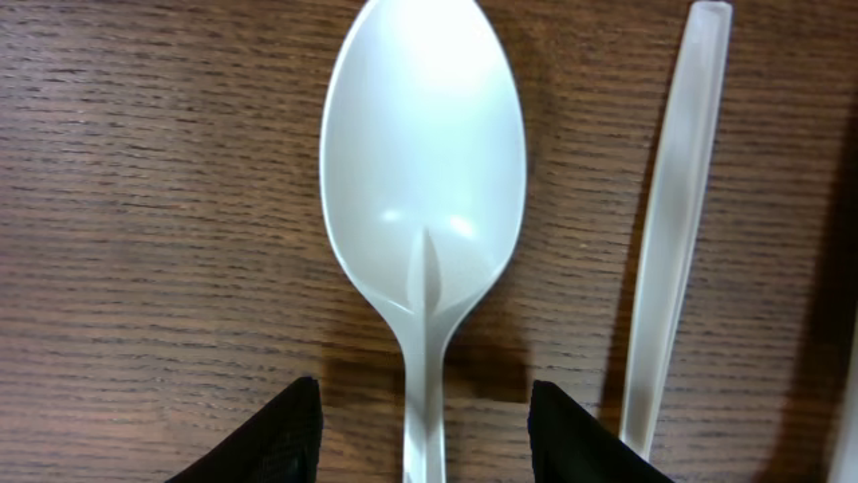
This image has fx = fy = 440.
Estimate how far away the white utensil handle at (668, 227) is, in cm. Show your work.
Physical size ≈ 1.1 cm
Opposite edges: (646, 223), (696, 232)
Apparent size = √((696 − 646)² + (232 − 223)²) = 51 px
Distance from the camera = focal length × physical size / apparent size = 440 × 1.1 / 51 = 9.5 cm
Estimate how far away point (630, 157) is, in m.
0.09
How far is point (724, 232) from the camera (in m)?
0.09
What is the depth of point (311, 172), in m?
0.09
